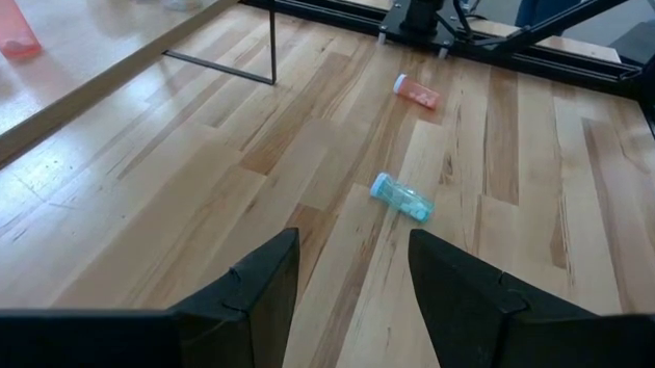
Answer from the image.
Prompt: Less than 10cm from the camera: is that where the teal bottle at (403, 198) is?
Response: Nope.

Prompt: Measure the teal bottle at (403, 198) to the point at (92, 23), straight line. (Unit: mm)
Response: ~303mm.

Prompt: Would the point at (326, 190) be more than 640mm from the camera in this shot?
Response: Nope.

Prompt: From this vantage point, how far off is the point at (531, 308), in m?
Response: ~0.060m.

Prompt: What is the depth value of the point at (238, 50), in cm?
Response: ~52.7cm.

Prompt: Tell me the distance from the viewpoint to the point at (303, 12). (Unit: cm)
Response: ~61.3cm.

